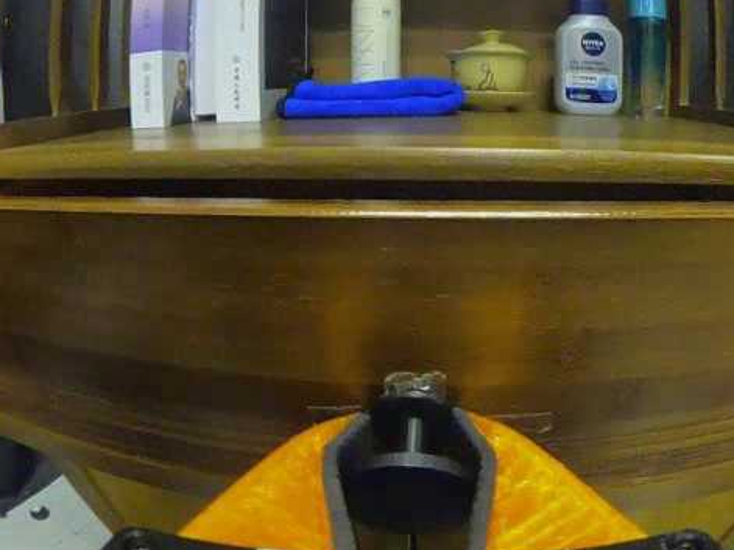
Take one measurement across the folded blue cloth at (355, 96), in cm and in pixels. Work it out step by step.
Actual span ≈ 13.6 cm
Edges: (285, 98), (464, 95)
Span in pixels = √((464 − 285)² + (98 − 95)²) = 179 px
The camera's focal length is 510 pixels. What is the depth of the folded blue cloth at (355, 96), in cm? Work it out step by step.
Depth = focal length × actual span / span in pixels = 510 × 13.6 / 179 = 38.7 cm
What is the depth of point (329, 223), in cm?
13.5
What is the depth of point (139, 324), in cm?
14.6
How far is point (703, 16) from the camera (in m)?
0.446
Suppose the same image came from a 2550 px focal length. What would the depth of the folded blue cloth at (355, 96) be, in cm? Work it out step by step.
Depth = focal length × actual span / span in pixels = 2550 × 13.6 / 179 = 193.7 cm
